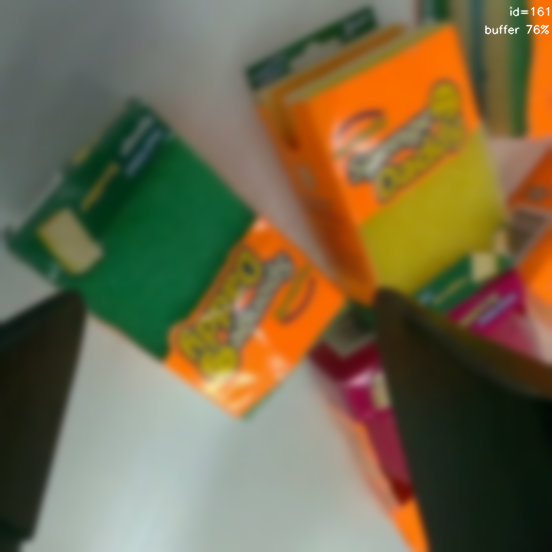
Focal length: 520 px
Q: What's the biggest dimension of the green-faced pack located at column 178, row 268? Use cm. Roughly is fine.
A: About 12 centimeters.
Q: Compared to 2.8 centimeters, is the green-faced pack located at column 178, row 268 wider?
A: Yes.
